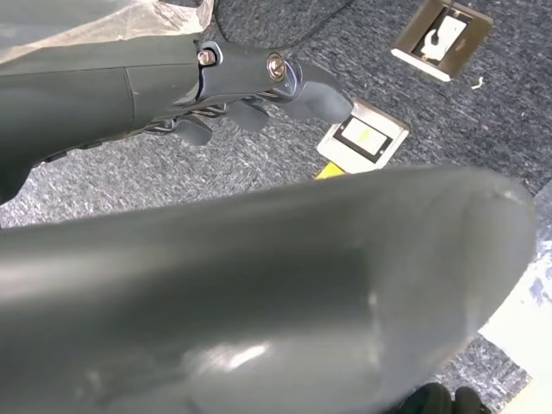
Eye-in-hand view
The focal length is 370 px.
The surface at (530,320) to the surface at (521,149), how far? No need to be exact. Answer: Approx. 0.25 metres.
Give the depth of the surface at (530,320) relative to the camera. No need to be exact. Answer: Approx. 0.57 metres.
Work out how far the surface at (256,157) is from the camera's viewpoint. No need to be exact. Answer: Approx. 0.71 metres.
Which one is closer to the lens, the surface at (533,306) or the surface at (88,196), in this image? Answer: The surface at (533,306).
Could you estimate how far the surface at (323,163) is from the camera? No need to be exact. Answer: Approx. 0.67 metres.
